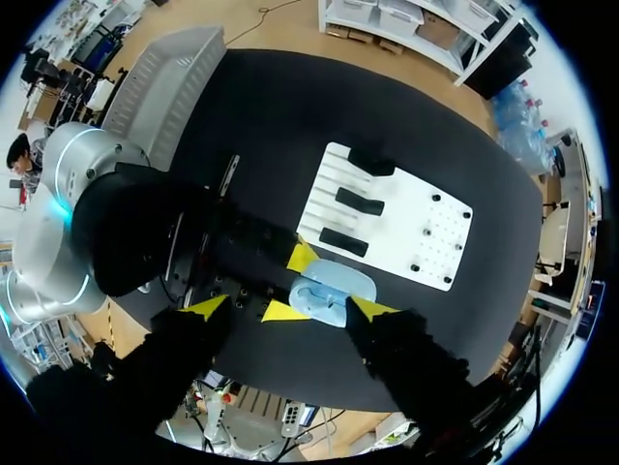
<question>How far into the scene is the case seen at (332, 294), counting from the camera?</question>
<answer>From where the picture was taken, the case seen at (332, 294) is about 118 millimeters away.</answer>
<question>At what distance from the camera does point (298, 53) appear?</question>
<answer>From where the picture was taken, point (298, 53) is about 300 millimeters away.</answer>
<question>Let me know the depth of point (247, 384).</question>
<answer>Measured from the camera, point (247, 384) is 319 millimeters away.</answer>
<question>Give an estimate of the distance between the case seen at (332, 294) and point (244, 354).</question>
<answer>The distance from the case seen at (332, 294) to point (244, 354) is 303 millimeters.</answer>
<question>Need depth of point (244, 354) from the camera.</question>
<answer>The range from the camera to point (244, 354) is 317 millimeters.</answer>
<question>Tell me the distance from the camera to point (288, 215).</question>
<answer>In camera coordinates, point (288, 215) has a depth of 306 millimeters.</answer>
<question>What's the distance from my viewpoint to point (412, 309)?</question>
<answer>From the look of it, point (412, 309) is 294 millimeters from the camera.</answer>
